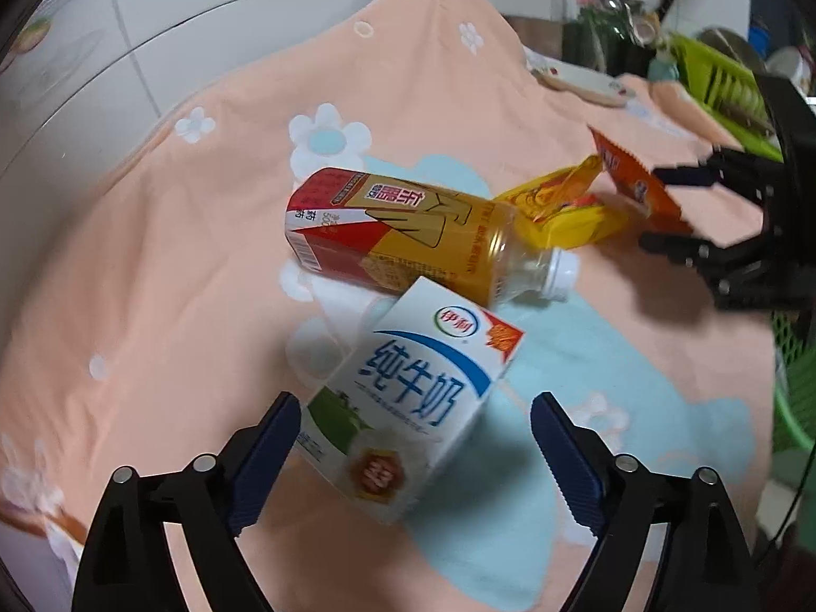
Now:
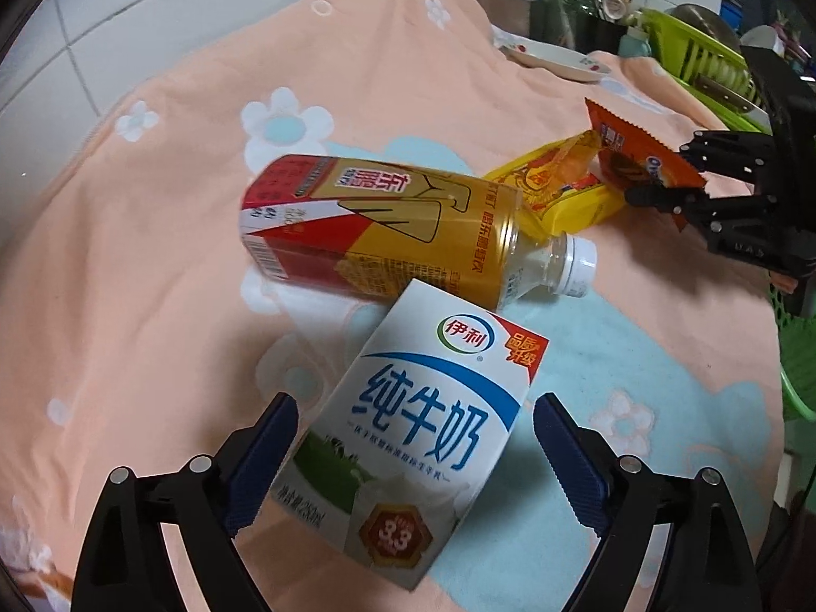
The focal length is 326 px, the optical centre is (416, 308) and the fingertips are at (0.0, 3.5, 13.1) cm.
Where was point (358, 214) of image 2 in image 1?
[380, 222]
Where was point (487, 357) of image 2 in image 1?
[471, 341]
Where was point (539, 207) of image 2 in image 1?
[540, 221]
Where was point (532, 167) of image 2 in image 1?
[543, 187]
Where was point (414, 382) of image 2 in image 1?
[411, 355]
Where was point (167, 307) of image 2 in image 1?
[212, 287]
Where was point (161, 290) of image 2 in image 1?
[208, 272]
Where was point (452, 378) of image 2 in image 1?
[440, 355]
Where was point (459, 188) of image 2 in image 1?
[462, 205]
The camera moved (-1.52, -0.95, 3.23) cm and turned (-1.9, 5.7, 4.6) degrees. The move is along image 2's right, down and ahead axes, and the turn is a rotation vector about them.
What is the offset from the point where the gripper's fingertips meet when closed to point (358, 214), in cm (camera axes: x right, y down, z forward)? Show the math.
Same point in image 1: (380, 222)
Lens distortion: small
With the camera's turn undone = (380, 222) rotated by (1.9, -5.7, -4.6) degrees = (339, 213)
Parallax in x = 339 - 358 = -19 px
Pixels from centre = 339 - 416 = -77 px
Depth = (focal length × move right - pixels from centre × move ahead) / parallax = (326 × (-1.52) - (-77) × 3.23) / (-19) = (-495.52 - (-248.71)) / (-19) = -246.81 / (-19) = 13.0 cm
Right of the camera ≈ -2.4 cm
Down from the camera ≈ -3.9 cm
Offset = (right, down, depth) - fingertips = (-2.4, -3.9, 13.0) - (0.0, 3.5, 13.1) = (-2.4, -7.4, -0.1) cm
Is that point where the fingertips would close? no
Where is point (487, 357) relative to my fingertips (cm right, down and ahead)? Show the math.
Same point in image 1: (471, 341)
Lens distortion: small
With the camera's turn undone = (471, 341) rotated by (1.9, -5.7, -4.6) degrees = (440, 327)
Parallax in x = 440 - 487 = -47 px
Pixels from centre = 440 - 416 = 24 px
Depth = (focal length × move right - pixels from centre × move ahead) / parallax = (326 × (-1.52) - 24 × 3.23) / (-47) = (-495.52 - 77.52) / (-47) = -573.04 / (-47) = 12.2 cm
Right of the camera ≈ 2.8 cm
Down from the camera ≈ 1.9 cm
Offset = (right, down, depth) - fingertips = (2.8, 1.9, 12.2) - (0.0, 3.5, 13.1) = (2.8, -1.6, -0.9) cm
Is that point where the fingertips would close? maybe
